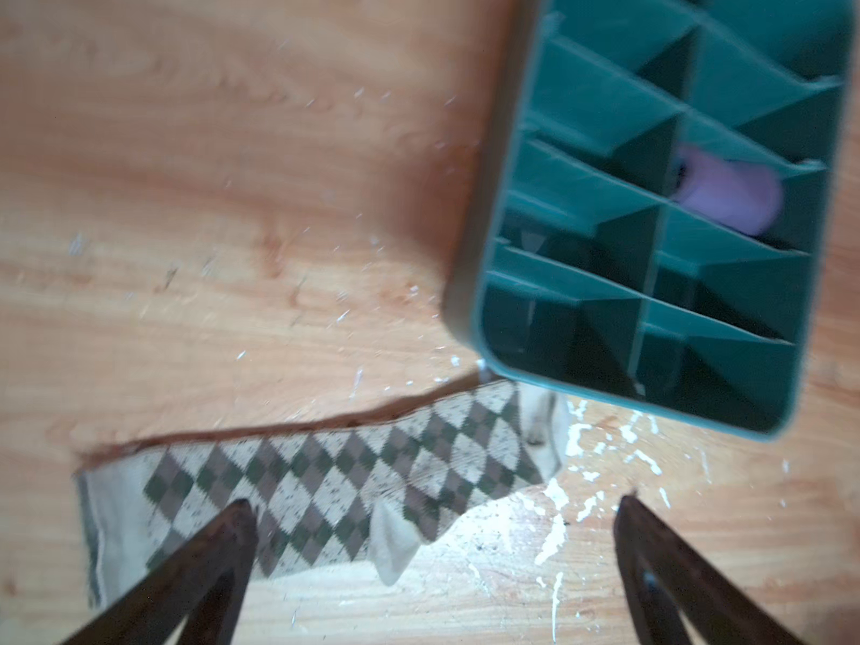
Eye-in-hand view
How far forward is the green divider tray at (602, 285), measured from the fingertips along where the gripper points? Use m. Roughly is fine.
About 0.15m
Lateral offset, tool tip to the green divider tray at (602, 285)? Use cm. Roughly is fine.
11cm to the right
